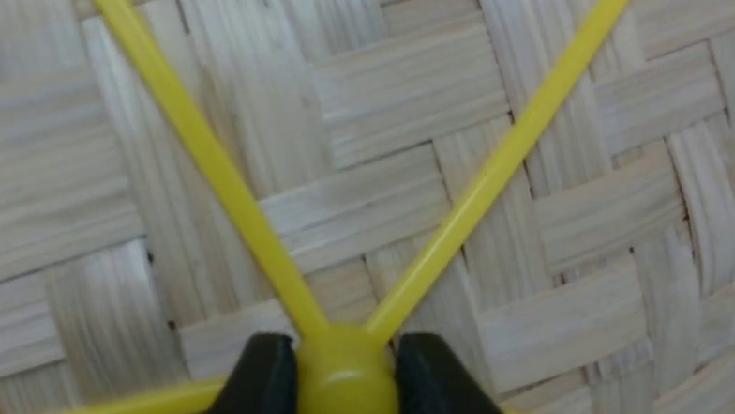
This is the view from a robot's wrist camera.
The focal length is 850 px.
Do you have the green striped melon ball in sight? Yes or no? No
Please report the distance between the lens and the yellow knob. In mm, please. About 108 millimetres
